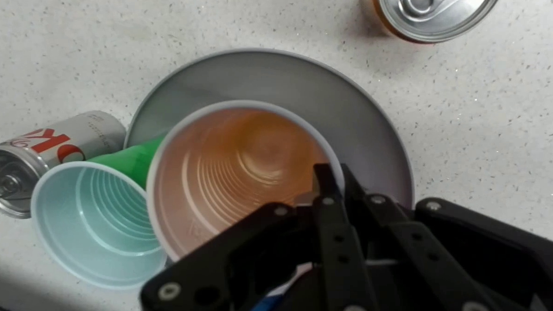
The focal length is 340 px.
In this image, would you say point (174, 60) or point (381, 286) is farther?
point (174, 60)

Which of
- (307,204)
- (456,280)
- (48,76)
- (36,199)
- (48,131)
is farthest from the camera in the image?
(48,76)

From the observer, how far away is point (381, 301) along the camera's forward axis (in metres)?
0.084

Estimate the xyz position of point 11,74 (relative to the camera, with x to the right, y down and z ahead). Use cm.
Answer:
(-24.9, -7.6, 31.5)

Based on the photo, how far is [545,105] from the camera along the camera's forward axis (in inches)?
10.02

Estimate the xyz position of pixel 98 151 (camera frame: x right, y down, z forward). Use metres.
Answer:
(-0.145, -0.003, 0.274)

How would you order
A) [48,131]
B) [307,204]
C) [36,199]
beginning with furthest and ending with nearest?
[48,131] > [36,199] > [307,204]

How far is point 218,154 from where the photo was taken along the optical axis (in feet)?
0.724

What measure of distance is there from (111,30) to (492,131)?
320mm

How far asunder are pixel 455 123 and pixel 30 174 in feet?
1.010

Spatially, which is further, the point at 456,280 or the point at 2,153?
the point at 2,153

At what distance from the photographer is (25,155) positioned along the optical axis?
21.8cm

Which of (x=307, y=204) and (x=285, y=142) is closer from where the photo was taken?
(x=307, y=204)

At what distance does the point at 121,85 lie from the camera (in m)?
0.300

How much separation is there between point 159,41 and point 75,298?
0.327 m

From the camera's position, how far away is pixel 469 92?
26.0 cm

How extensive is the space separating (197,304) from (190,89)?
226mm

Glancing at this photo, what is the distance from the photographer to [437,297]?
0.075 metres

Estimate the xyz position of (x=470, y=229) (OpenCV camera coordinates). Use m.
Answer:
(0.062, 0.024, 0.110)

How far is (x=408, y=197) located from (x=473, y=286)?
0.732ft

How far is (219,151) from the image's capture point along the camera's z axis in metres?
0.221

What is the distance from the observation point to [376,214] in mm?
119

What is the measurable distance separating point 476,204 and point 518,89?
0.317 ft
